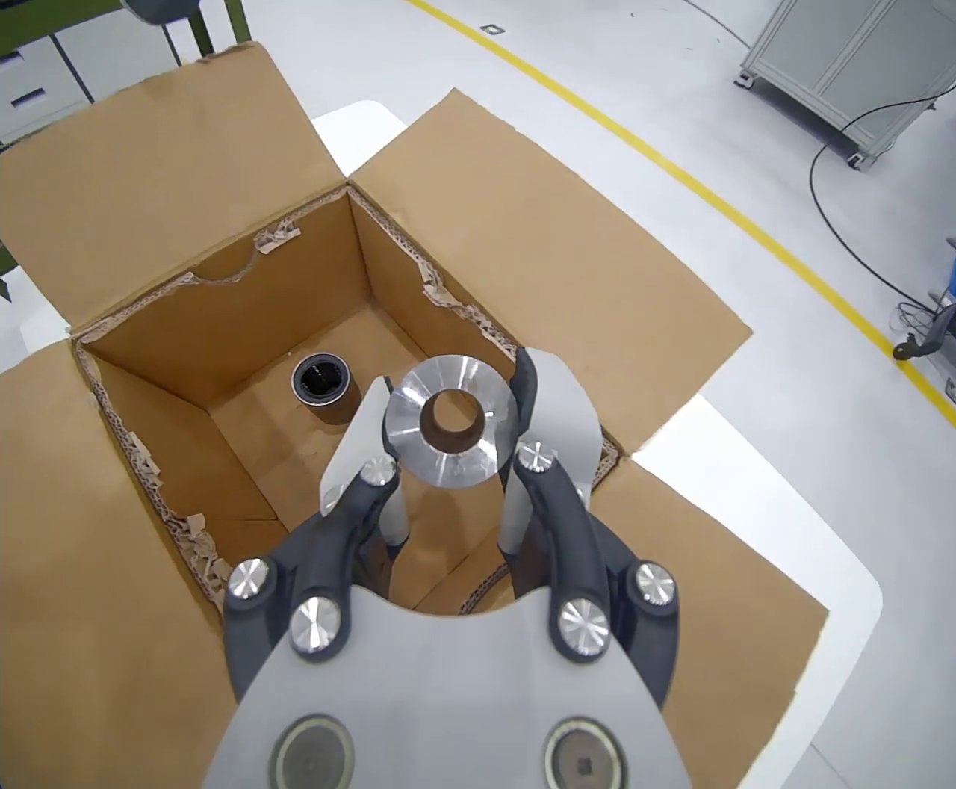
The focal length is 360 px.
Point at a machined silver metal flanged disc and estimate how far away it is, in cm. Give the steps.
Position in the image: (443, 459)
Opposite edges: (451, 355), (451, 488)
Apparent span = 488 - 355 = 133 px
True span: about 3.8 cm
Distance = focal length * true span / apparent span = 360 * 3.8 / 133 = 10.3 cm
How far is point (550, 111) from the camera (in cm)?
166.7
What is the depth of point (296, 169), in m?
0.276
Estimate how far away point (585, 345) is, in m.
0.236
